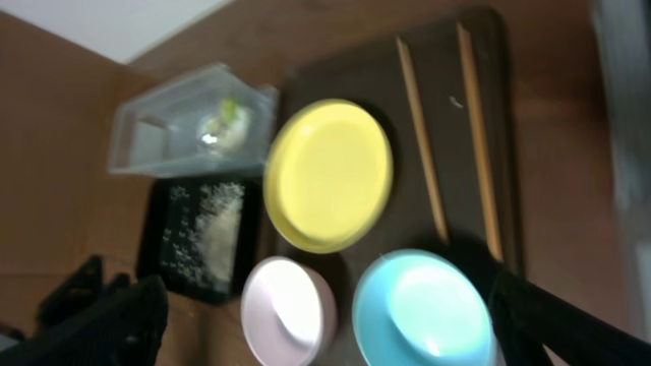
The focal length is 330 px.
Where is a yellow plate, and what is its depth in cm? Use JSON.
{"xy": [329, 173], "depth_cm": 41.9}
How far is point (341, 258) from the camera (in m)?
0.39
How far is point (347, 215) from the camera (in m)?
0.39
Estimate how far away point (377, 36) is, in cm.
41.5
